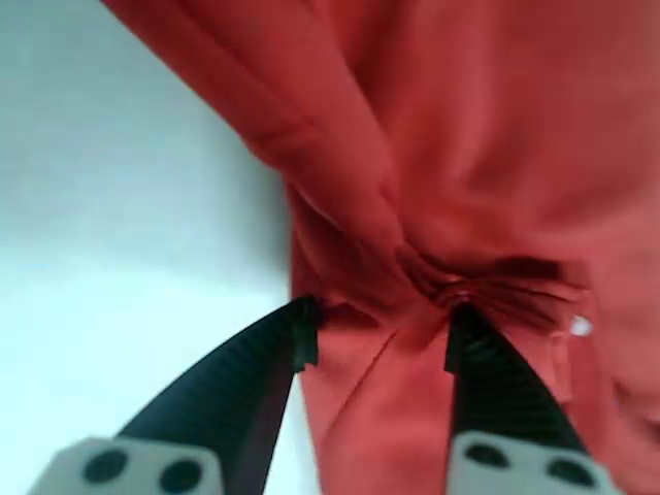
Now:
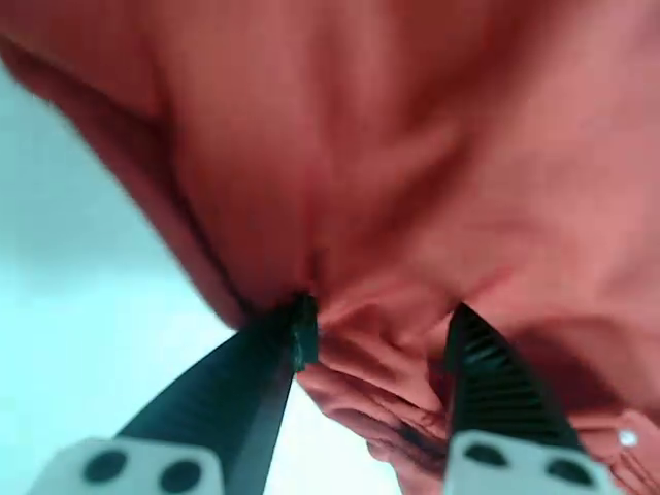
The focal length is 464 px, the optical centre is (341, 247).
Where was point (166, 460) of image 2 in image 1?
on the gripper
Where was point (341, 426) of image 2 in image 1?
[173, 321]
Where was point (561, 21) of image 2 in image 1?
out of view
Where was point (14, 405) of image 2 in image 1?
out of view
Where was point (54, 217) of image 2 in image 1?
out of view
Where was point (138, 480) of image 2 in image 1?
on the gripper
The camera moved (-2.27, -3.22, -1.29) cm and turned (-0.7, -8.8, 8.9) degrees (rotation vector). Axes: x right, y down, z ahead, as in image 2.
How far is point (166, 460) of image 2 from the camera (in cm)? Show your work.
Match in image 1: it moves with the camera, so can't triangulate
Depth by eye ≈ 7.3 cm
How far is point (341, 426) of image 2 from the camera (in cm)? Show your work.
Match in image 1: (173, 321)
Lens distortion: small
With the camera's turn undone = (173, 321) rotated by (0.7, 8.8, -8.9) degrees = (262, 331)
Parallax in y = 331 − 426 = -95 px
Pixels from centre = 331 − 247 = 84 px
Depth = (focal length × move down − pixels from centre × move ahead) / parallax = (464 × (-3.22) − 84 × (-1.29)) / (-95) = (-1494.08 − (-108.36)) / (-95) = -1385.72 / (-95) = 14.6 cm
